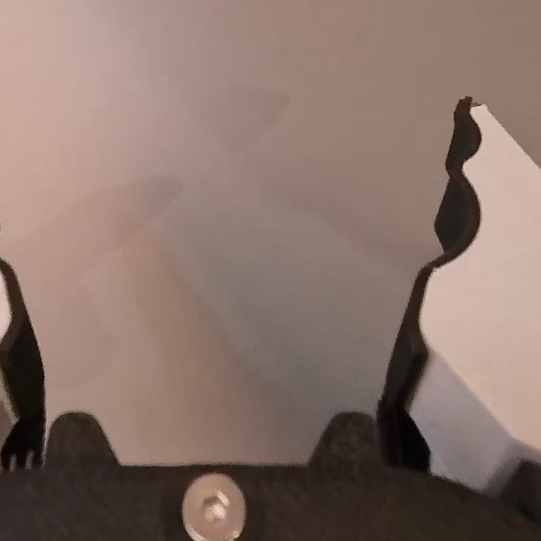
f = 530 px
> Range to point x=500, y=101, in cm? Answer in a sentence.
The camera sees point x=500, y=101 at a depth of 21.2 centimetres.
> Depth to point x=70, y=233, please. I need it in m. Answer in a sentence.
The z-distance from the camera to point x=70, y=233 is 0.207 metres.
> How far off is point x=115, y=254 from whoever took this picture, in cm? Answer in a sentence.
From where the picture was taken, point x=115, y=254 is about 20.9 centimetres away.
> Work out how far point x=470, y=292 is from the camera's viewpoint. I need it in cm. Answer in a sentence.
The camera is separated from point x=470, y=292 by 8.1 centimetres.
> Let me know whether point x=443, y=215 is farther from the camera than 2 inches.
Yes.
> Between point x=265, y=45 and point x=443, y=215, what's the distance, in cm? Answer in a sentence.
The distance of point x=265, y=45 from point x=443, y=215 is about 12.3 centimetres.
